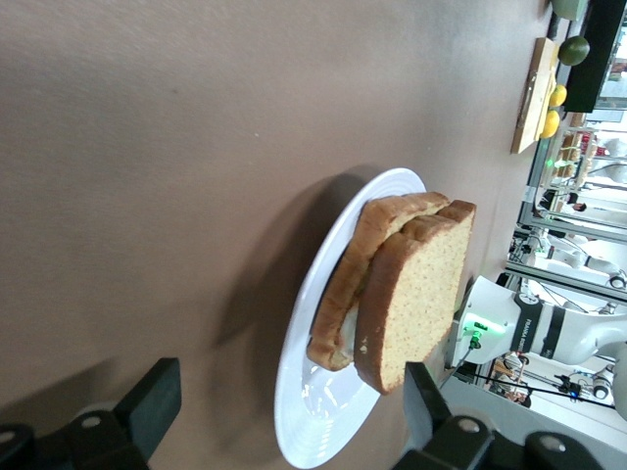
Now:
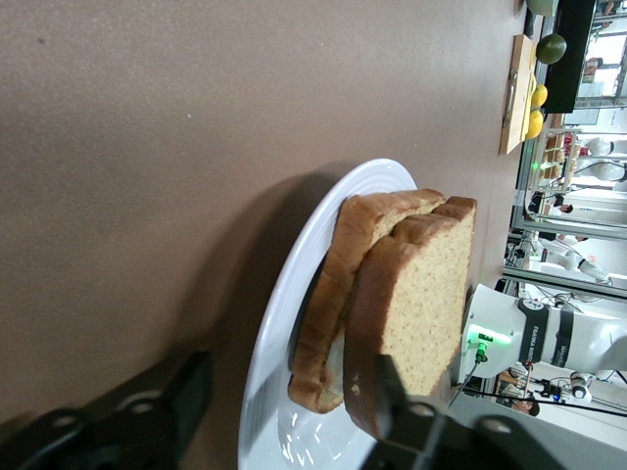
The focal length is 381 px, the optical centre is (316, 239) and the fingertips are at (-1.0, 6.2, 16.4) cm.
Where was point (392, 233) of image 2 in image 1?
[401, 230]
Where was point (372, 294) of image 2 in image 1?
[382, 277]
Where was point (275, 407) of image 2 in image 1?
[299, 362]
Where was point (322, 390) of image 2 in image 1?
[335, 351]
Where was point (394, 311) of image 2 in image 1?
[398, 292]
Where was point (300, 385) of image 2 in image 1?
[317, 346]
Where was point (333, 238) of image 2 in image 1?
[355, 231]
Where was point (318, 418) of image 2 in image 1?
[330, 374]
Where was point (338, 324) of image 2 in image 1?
[353, 299]
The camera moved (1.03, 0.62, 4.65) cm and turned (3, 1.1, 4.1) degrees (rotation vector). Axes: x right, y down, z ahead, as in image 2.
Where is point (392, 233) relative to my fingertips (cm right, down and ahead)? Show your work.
In image 1: (401, 230)
Lens distortion: small
Corrected for the turn = (401, 230) rotated by (-3, -1.1, -4.1) degrees = (393, 244)
Shift in y = 244 − 233 = 11 px
Pixels from centre = 244 − 239 = 5 px
Depth = (focal length × move down − pixels from centre × move ahead) ÷ shift = (381 × 0.62 − 5 × 4.65) ÷ 11 = (236.22 − 23.25) ÷ 11 = 212.97 ÷ 11 = 19.4 cm
Right of the camera = (x − centre x) × depth ÷ focal length = (392 − 316) × 19.4 ÷ 381 = 3.9 cm
Down from the camera = (y − centre y) × depth ÷ focal length = (233 − 239) × 19.4 ÷ 381 = -0.3 cm
Offset = (right, down, depth) − fingertips = (3.9, -0.3, 19.4) − (-1.0, 6.2, 16.4) = (4.9, -6.5, 3.0) cm
Between the fingers? no
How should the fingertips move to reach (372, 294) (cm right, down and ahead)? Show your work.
In image 1: (382, 277)
Lens distortion: small
Corrected for the turn = (382, 277) rotated by (-3, -1.1, -4.1) degrees = (378, 293)
Shift in x = 378 − 372 = 6 px, too small to triangulate
Depth by eye ≈ 16.5 cm
Right of the camera = (x − centre x) × depth ÷ focal length = (372 − 316) × 16.5 ÷ 381 = 2.4 cm
Down from the camera = (y − centre y) × depth ÷ focal length = (294 − 239) × 16.5 ÷ 381 = 2.4 cm
Offset = (right, down, depth) − fingertips = (2.4, 2.4, 16.5) − (-1.0, 6.2, 16.4) = (3.4, -3.8, 0.1) cm
Between the fingers? no
